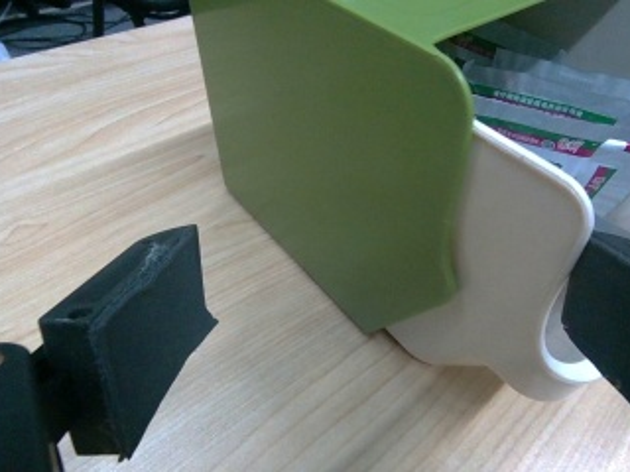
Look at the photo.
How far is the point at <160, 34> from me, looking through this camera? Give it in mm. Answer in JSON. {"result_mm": 366}
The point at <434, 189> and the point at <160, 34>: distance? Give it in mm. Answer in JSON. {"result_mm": 343}
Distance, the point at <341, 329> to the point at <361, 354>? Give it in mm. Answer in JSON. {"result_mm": 14}
